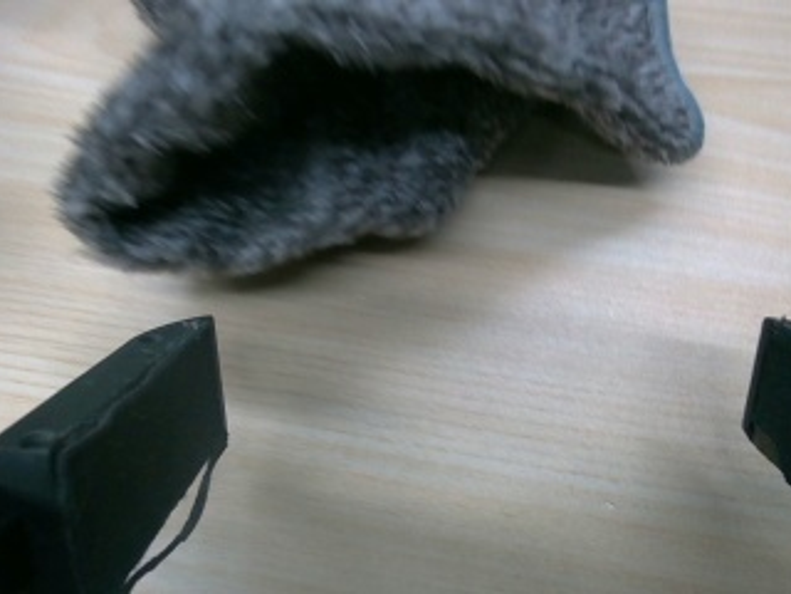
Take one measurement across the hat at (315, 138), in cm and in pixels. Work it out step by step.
True span ≈ 12.1 cm
Edges: (75, 138), (700, 138)
Span in pixels = 700 - 75 = 625 px
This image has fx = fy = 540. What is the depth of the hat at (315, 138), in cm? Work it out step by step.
Depth = focal length · true span / span in pixels = 540 · 12.1 / 625 = 10.5 cm
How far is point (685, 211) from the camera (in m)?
0.13
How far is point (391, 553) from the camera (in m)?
0.10
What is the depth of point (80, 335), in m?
0.12
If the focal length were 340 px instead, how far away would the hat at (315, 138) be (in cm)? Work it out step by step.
Depth = focal length · true span / span in pixels = 340 · 12.1 / 625 = 6.6 cm
